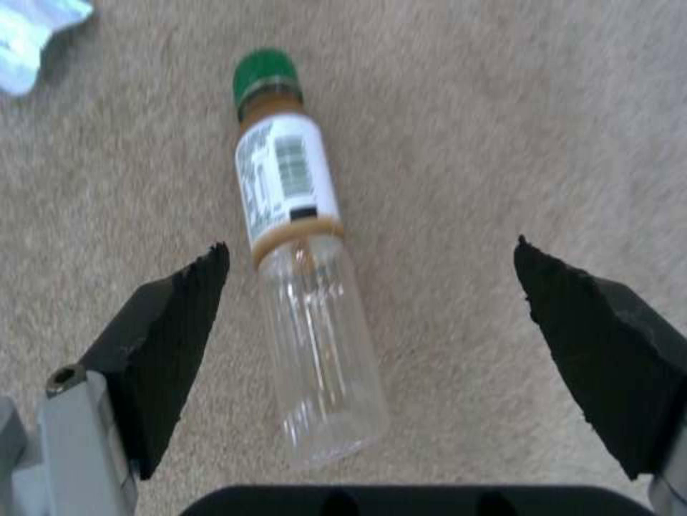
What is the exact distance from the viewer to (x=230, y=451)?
0.193 metres

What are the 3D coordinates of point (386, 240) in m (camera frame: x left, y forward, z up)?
(-0.027, 0.221, 0.008)

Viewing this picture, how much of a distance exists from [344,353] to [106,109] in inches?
8.16

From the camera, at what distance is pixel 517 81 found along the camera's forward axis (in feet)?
0.810

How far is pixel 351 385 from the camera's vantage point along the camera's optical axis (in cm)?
16.2

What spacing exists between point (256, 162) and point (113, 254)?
0.112 meters

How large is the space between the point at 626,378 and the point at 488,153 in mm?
177

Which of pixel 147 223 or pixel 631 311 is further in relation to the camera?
pixel 147 223

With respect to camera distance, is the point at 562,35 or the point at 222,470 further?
the point at 562,35

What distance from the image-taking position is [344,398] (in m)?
0.159

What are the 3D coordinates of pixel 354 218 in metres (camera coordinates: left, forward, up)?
(-0.007, 0.223, 0.018)

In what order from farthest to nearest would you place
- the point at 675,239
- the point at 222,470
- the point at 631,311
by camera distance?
the point at 675,239 → the point at 222,470 → the point at 631,311

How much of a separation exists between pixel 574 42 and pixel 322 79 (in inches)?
7.35

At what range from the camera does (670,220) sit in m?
0.228

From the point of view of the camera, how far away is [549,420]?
200 mm

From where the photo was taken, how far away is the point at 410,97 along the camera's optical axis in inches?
9.54

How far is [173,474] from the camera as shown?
7.49 inches
